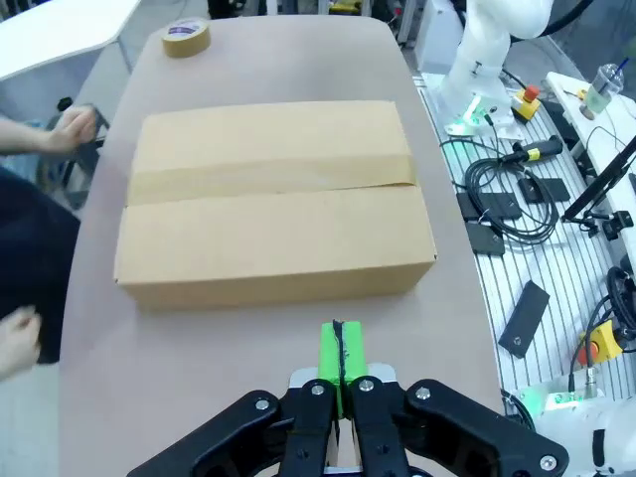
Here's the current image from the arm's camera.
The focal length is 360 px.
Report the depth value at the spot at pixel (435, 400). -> Looking through the camera, the spot at pixel (435, 400) is about 9.4 centimetres away.
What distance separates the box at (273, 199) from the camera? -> As far as I can tell, the box at (273, 199) is 39.9 centimetres from the camera.
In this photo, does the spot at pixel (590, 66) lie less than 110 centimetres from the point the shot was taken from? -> no
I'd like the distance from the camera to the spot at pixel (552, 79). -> The depth of the spot at pixel (552, 79) is 87.0 centimetres.
